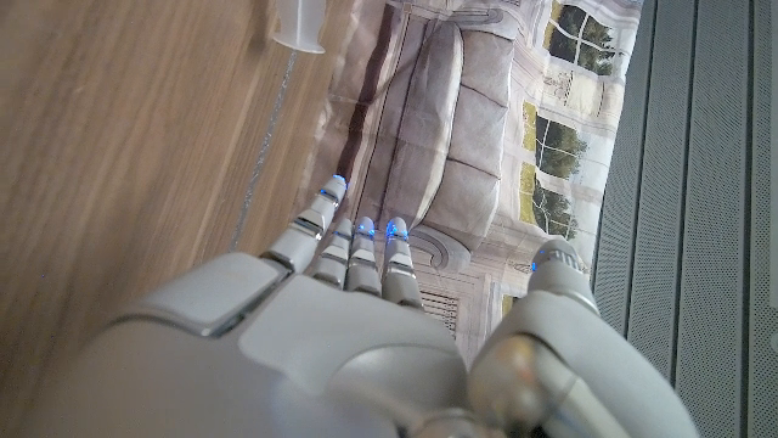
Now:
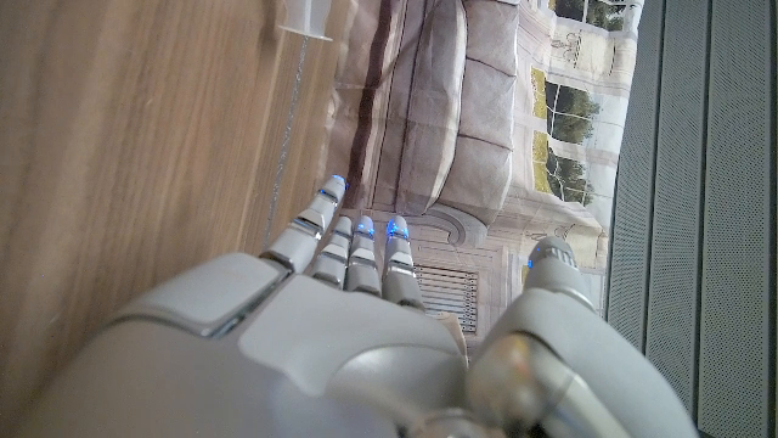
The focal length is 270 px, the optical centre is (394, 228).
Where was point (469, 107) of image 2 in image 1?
[460, 132]
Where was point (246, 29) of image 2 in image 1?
[221, 28]
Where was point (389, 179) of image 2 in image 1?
[374, 195]
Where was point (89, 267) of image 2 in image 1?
out of view
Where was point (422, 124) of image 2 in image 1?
[412, 144]
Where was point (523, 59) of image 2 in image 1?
[515, 91]
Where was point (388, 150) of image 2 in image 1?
[376, 166]
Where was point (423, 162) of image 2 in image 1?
[410, 182]
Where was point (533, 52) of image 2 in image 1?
[525, 87]
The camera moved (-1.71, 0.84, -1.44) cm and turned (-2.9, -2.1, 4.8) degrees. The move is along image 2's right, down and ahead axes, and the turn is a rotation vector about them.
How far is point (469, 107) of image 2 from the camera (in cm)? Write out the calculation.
Match in image 1: (460, 132)
Lens distortion: small, but non-square pixels can throw off triangulation
Estimated depth ≈ 64.5 cm
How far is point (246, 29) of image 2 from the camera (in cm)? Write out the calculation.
Match in image 1: (221, 28)
Lens distortion: small, but non-square pixels can throw off triangulation
Estimated depth ≈ 22.3 cm
